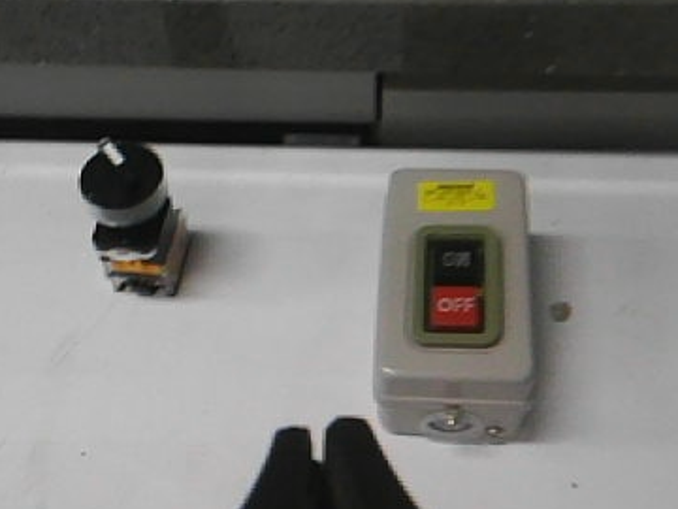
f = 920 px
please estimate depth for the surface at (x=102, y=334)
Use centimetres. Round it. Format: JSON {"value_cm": 41}
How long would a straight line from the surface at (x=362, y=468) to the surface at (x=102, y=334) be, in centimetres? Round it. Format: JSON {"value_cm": 33}
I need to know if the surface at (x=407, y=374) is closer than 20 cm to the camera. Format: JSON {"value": false}
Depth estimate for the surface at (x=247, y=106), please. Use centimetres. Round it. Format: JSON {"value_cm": 46}
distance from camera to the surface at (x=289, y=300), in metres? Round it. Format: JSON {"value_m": 0.41}
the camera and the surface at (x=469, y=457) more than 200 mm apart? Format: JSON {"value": true}
